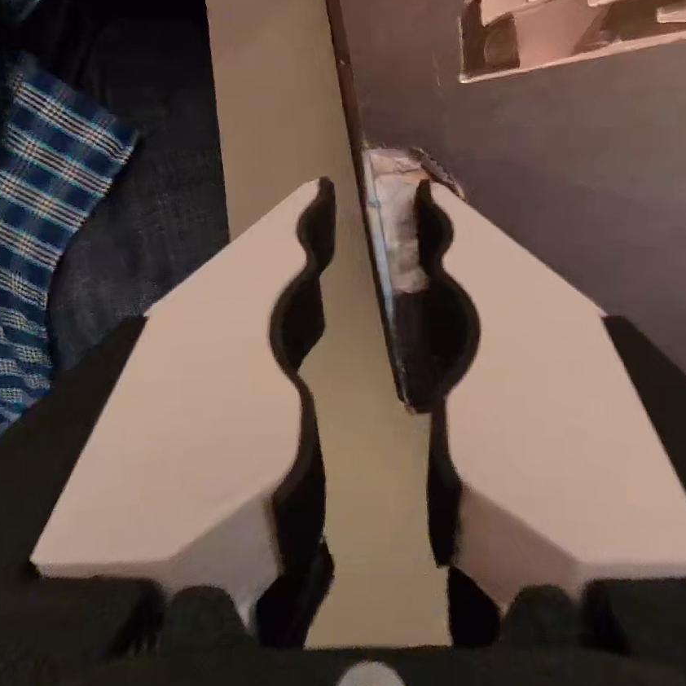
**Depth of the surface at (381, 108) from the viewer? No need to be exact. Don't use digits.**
Fifteen centimetres

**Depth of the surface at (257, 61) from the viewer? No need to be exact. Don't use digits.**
Twenty-four centimetres

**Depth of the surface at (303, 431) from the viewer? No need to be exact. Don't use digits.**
Eight centimetres

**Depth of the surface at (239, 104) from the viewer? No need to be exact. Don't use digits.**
Twenty-five centimetres

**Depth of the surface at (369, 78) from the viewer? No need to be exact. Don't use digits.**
Fifteen centimetres

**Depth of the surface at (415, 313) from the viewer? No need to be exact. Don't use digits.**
Fifteen centimetres

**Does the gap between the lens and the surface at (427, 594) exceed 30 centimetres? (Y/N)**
N

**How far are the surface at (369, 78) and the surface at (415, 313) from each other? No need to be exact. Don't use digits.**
Six centimetres

